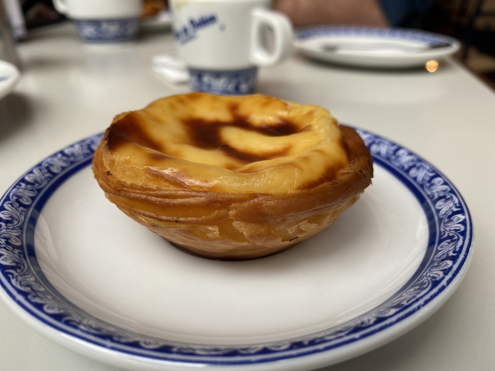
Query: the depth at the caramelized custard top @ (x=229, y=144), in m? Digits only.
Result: 0.187
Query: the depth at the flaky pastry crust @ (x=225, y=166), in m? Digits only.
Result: 0.176
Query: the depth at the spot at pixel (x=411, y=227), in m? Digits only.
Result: 0.184
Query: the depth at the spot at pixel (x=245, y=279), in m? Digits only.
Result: 0.173
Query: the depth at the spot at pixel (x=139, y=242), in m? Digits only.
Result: 0.181
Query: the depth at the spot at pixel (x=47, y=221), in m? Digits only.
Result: 0.183
